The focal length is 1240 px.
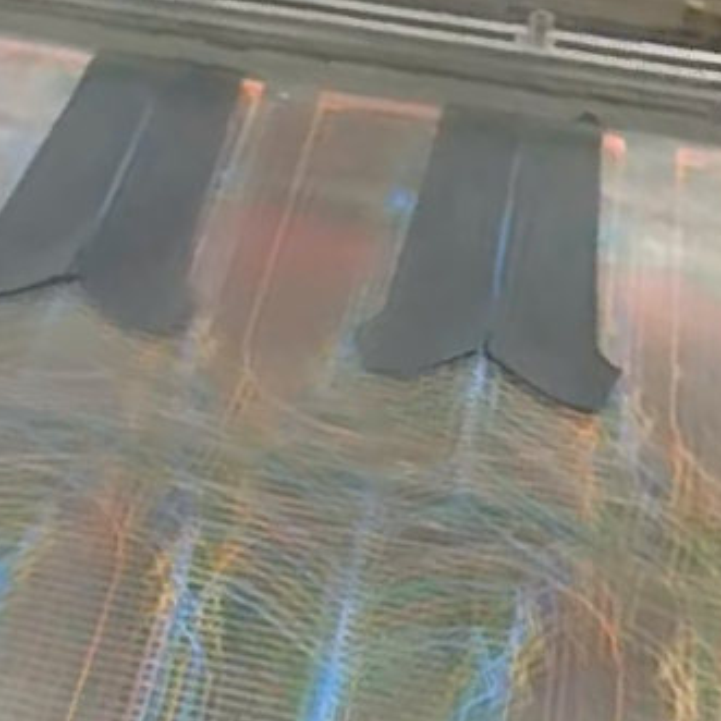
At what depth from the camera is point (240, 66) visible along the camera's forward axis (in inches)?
54.37

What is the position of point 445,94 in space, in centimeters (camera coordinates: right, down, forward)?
(8.8, -28.1, 140.2)

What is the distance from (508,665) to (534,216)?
0.504m

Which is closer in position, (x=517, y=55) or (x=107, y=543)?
(x=107, y=543)

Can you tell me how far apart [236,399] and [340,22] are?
57.8 cm

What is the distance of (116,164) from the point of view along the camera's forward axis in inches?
49.35

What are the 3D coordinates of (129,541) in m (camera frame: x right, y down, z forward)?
(-0.180, 0.141, 0.949)

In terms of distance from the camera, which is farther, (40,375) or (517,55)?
(517,55)

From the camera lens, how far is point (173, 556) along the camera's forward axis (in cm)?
94.6

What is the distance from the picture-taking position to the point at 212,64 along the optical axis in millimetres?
1379

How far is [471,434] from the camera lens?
1058 millimetres

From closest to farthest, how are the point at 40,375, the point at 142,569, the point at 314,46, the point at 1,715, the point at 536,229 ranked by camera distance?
the point at 1,715 < the point at 142,569 < the point at 40,375 < the point at 536,229 < the point at 314,46

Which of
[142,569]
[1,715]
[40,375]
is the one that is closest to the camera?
[1,715]

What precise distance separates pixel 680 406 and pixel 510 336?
0.158 m

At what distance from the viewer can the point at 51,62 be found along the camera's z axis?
1.348m

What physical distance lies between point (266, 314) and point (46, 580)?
0.330 m

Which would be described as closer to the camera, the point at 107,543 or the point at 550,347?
the point at 107,543

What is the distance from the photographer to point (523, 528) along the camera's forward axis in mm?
992

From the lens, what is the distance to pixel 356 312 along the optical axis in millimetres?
1138

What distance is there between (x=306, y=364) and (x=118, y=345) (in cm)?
16.4

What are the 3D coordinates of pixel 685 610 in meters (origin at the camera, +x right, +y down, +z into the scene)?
(0.249, 0.194, 0.964)

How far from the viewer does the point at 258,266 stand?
117.2 cm

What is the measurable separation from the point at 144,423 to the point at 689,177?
65.1 cm
